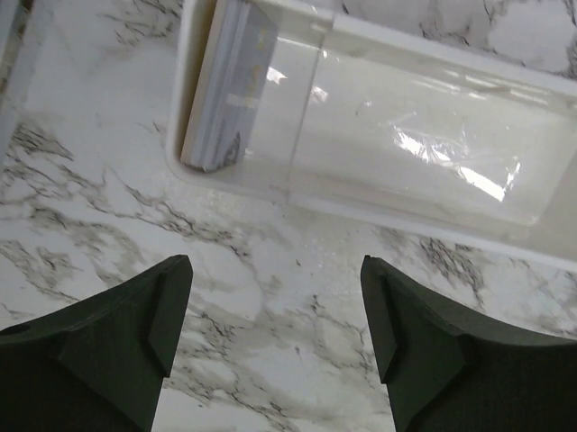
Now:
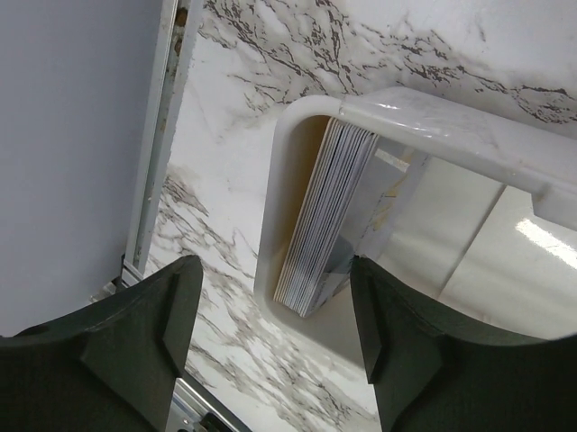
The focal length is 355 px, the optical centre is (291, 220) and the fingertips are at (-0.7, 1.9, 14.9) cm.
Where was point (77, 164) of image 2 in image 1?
out of view
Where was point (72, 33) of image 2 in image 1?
out of view
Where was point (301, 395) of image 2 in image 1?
[186, 340]
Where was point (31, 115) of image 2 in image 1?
out of view
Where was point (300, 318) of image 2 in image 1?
[204, 172]
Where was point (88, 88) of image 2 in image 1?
out of view
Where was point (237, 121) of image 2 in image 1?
[108, 57]
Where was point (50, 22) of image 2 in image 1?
out of view
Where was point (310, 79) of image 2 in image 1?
[173, 16]
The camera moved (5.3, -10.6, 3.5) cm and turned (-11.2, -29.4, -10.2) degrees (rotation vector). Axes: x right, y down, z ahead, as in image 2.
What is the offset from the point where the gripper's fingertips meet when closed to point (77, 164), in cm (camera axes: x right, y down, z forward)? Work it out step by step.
In image 1: out of view, so can't triangulate
Depth ≈ 25.0 cm
Right of the camera ≈ -15.3 cm
Down from the camera ≈ -4.0 cm
Offset = (right, down, depth) - fingertips = (-15.3, -4.0, 25.0) - (-0.7, 1.9, 14.9) = (-14.6, -5.9, 10.1) cm
If I closed now, would that point be between the fingertips? no
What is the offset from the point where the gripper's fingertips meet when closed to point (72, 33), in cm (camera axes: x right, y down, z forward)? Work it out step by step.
In image 1: out of view, so can't triangulate
Depth ≈ 18.6 cm
Right of the camera ≈ -11.7 cm
Down from the camera ≈ -10.0 cm
Offset = (right, down, depth) - fingertips = (-11.7, -10.0, 18.6) - (-0.7, 1.9, 14.9) = (-11.0, -11.9, 3.7) cm
If I closed now, would that point be between the fingertips? no
